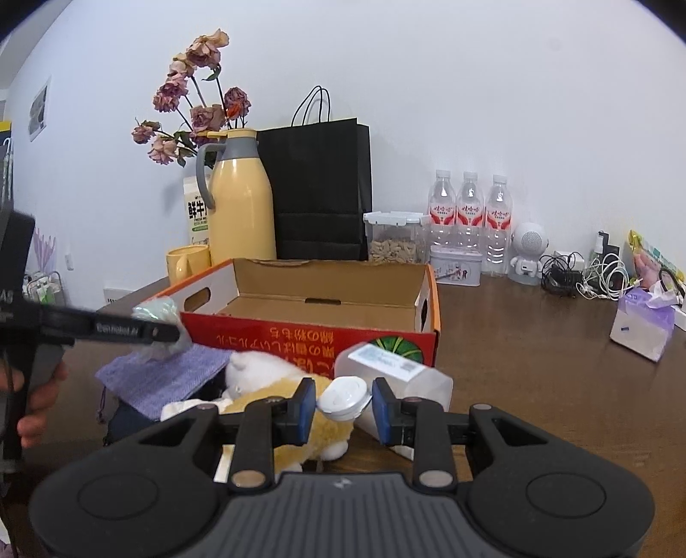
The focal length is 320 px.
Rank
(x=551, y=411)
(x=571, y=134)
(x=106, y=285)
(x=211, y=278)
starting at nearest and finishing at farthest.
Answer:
(x=551, y=411), (x=211, y=278), (x=571, y=134), (x=106, y=285)

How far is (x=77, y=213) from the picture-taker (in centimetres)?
109.5

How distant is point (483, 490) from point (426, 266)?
16.79 inches

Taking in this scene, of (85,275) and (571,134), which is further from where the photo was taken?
(85,275)

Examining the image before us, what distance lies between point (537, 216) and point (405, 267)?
1.351 ft

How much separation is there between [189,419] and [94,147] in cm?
152.2

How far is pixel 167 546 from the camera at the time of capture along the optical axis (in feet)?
0.112

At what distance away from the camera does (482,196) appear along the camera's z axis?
62.1 cm

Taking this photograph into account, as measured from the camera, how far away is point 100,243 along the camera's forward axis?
43.06 inches

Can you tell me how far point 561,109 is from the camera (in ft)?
1.619

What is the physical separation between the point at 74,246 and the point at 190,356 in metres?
1.583

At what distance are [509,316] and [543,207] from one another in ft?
1.141

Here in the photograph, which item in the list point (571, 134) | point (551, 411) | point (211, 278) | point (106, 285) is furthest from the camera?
point (106, 285)

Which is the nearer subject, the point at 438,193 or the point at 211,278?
the point at 211,278

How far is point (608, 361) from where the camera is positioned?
31.0 centimetres

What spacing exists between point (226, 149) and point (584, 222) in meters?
0.803

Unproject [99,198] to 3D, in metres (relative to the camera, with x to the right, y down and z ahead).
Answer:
(-1.047, -0.478, 1.009)

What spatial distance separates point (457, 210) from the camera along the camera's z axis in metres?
0.633

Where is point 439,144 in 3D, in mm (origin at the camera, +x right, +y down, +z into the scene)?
(215, -371, 627)

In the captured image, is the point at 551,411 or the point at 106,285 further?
the point at 106,285

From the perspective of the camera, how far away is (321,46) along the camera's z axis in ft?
1.956

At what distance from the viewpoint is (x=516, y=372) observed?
0.315 m

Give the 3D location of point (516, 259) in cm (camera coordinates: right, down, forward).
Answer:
(38.7, -11.4, 63.5)
